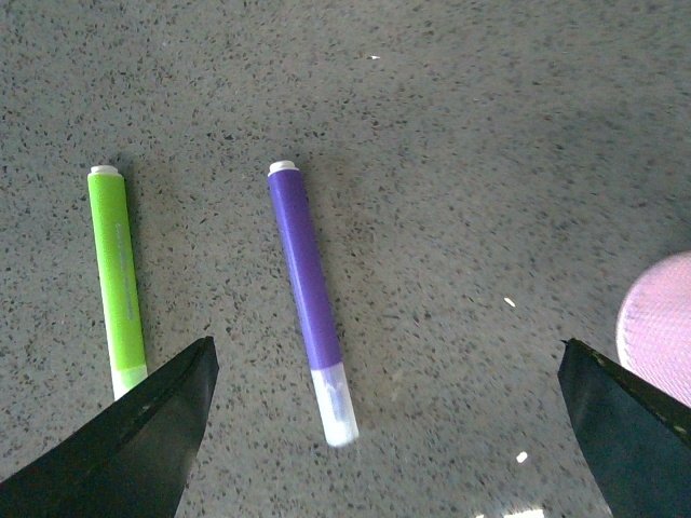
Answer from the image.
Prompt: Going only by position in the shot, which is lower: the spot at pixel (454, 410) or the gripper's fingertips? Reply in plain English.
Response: The spot at pixel (454, 410) is lower in the shot.

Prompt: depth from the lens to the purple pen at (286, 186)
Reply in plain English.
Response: The camera depth at the purple pen at (286, 186) is 194 millimetres.

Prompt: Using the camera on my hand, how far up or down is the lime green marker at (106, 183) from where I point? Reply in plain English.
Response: Measured in the wrist cam image, the lime green marker at (106, 183)'s vertical distance from the end effector's aim line is 3 millimetres up.

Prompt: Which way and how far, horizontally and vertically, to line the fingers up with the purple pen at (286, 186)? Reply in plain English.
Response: In the plane at right angles to the fingers, the tool must move to align with the purple pen at (286, 186) by 35 millimetres left and 3 millimetres up.

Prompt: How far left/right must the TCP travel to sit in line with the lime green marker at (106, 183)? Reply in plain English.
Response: The left/right displacement of the lime green marker at (106, 183) relative to the tool tip is 119 millimetres left.

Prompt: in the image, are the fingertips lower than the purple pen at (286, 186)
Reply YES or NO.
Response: YES.

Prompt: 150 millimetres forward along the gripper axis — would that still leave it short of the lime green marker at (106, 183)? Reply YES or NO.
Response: NO

